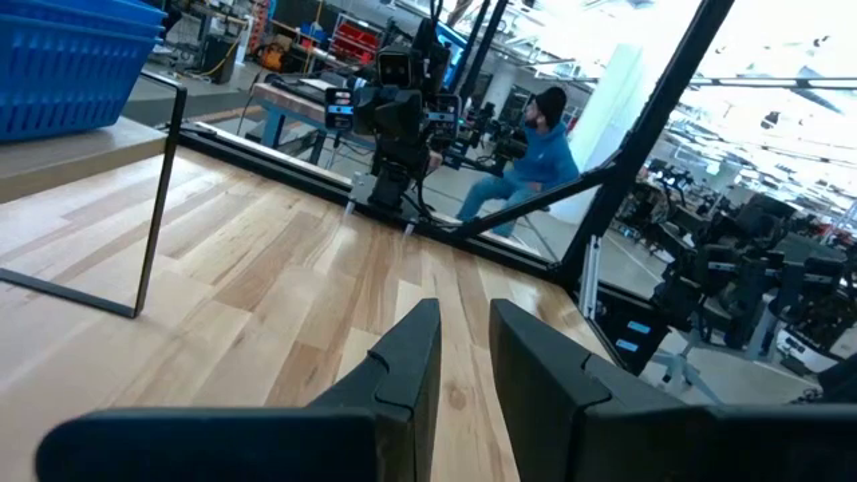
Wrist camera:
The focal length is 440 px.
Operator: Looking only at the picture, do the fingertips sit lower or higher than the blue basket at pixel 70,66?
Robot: In the picture, the fingertips appear lower than the blue basket at pixel 70,66.
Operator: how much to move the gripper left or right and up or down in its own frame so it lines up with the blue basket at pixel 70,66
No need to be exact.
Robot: Move 18 cm left and 7 cm up.
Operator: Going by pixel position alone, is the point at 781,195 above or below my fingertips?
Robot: The point at 781,195 appears above the fingertips in the photo.
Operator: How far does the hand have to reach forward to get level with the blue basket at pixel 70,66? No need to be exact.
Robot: Estimated 12 cm.
